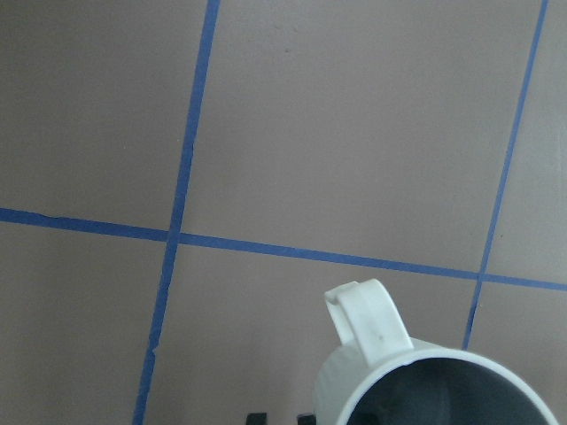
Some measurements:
What's the additional depth of the spot at pixel (447, 120) compared with the spot at pixel (257, 104)? 9.6 cm
Find the depth of the spot at pixel (70, 111). 31.6 cm
farther from camera: the spot at pixel (306, 42) than the spot at pixel (391, 186)? No
